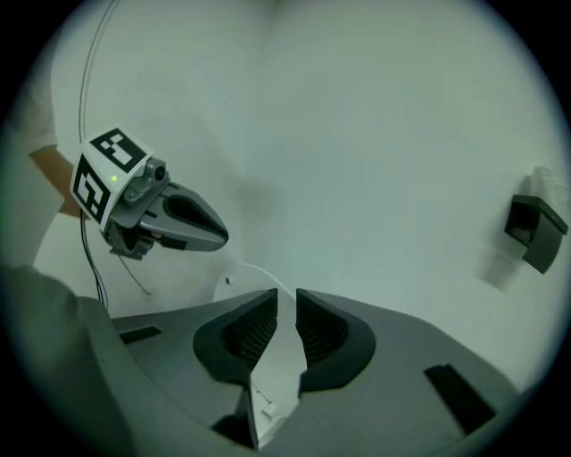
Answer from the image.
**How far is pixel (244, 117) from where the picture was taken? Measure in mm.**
559 millimeters

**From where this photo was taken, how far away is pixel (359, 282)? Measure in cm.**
41.2 centimeters

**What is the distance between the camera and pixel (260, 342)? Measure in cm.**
7.9 centimeters

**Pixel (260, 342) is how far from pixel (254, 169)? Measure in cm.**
70.4 centimeters

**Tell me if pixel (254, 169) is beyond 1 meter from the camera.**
no

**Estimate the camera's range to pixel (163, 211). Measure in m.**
0.117 meters

